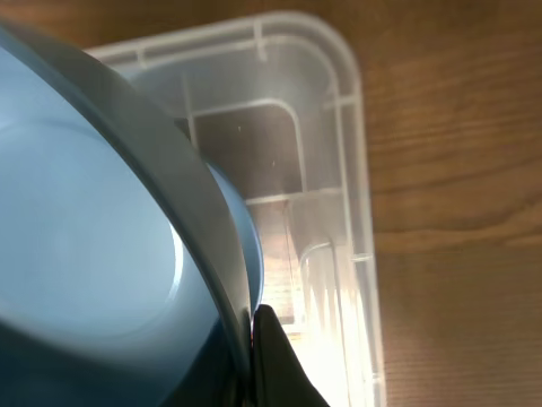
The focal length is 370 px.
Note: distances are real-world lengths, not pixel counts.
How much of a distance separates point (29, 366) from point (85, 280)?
0.137 feet

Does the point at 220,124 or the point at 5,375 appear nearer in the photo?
the point at 5,375

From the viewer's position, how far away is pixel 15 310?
0.139 m

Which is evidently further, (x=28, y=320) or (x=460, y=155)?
(x=460, y=155)

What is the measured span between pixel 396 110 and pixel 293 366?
0.226 metres

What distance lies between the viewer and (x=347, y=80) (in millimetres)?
128

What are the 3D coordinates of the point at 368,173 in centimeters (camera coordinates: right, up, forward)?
(6.8, 2.1, 26.5)

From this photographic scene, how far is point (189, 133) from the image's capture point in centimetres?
26.3

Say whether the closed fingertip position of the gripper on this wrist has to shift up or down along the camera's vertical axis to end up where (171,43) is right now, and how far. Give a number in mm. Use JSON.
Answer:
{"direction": "up", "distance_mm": 91}

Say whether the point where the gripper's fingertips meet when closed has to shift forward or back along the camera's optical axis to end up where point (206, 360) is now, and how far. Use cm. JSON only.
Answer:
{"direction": "back", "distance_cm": 2.6}

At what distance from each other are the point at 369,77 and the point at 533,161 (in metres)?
0.123

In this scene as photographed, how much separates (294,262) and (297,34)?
0.186 metres

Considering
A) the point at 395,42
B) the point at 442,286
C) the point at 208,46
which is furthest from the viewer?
the point at 442,286

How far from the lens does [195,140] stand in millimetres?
263

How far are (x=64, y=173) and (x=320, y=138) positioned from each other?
0.177m

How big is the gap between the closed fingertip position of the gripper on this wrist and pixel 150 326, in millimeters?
59

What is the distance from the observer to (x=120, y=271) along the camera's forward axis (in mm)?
135

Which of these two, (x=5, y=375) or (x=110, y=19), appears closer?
(x=5, y=375)

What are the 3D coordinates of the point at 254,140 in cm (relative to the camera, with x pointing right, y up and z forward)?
(-1.2, 4.5, 26.3)

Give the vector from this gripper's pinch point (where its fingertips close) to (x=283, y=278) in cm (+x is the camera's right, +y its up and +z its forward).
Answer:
(1.7, -2.3, 18.6)

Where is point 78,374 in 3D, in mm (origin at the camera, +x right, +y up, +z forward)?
(-76, -67, 138)

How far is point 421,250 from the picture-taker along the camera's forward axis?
0.898ft

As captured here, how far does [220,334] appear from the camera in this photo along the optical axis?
7.8 cm

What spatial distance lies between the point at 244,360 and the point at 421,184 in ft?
0.749

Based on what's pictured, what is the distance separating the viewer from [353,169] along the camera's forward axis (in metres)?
0.138

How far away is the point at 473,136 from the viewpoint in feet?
0.842

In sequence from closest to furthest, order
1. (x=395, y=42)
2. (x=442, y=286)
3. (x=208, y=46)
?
(x=208, y=46) < (x=395, y=42) < (x=442, y=286)
